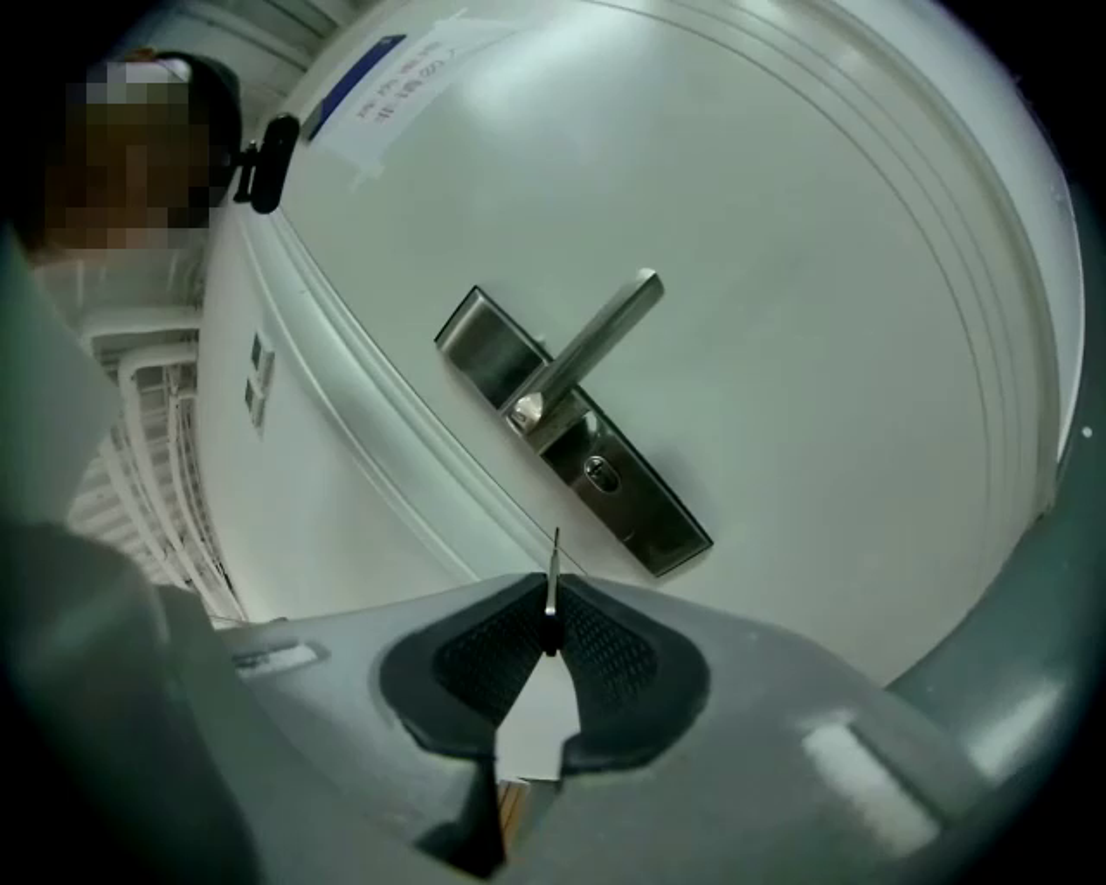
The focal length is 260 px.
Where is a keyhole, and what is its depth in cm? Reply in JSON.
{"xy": [600, 472], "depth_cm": 22.0}
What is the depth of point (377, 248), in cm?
22.1
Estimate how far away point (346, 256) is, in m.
0.233
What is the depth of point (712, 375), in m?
0.186
